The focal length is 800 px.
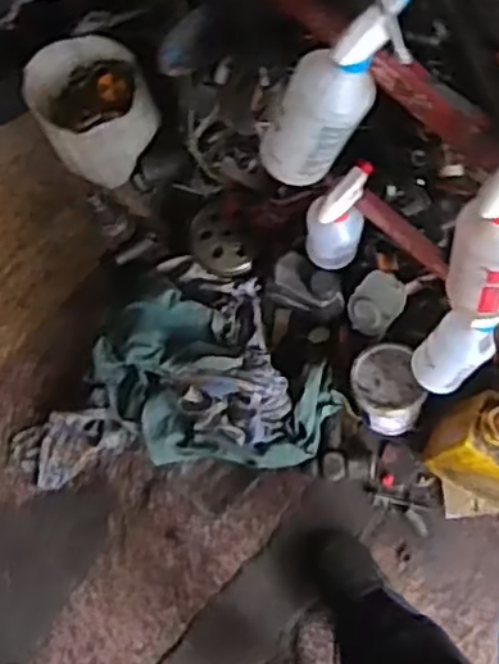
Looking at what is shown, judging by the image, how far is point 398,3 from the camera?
63.7 cm

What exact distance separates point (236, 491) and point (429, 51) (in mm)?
853

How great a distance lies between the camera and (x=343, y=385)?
1.330 meters

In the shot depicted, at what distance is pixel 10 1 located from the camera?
1.540 metres

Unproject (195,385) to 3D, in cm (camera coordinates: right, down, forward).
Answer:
(-8.3, 8.2, 126.9)

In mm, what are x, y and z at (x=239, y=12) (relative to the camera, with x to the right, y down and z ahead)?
(-10, -308, 755)

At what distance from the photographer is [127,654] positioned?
1.333 metres

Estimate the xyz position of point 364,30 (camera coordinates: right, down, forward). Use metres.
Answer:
(0.092, -0.241, 0.622)

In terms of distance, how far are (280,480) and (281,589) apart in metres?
0.170

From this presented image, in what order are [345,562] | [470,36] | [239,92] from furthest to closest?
[345,562]
[239,92]
[470,36]

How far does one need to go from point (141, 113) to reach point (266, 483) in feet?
2.154

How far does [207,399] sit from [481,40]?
29.26 inches

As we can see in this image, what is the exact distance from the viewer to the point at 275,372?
1.285 meters

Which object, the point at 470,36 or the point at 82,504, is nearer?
the point at 470,36

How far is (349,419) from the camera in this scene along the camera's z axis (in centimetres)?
134.1

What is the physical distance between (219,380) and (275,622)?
1.324 feet

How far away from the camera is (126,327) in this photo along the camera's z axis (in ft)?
4.381

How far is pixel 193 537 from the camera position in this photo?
1.351m

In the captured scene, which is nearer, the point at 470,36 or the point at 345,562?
the point at 470,36

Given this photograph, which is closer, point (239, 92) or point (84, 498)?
point (239, 92)

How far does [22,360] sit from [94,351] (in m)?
0.173

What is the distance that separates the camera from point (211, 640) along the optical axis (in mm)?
1325

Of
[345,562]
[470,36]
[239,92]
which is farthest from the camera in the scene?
[345,562]
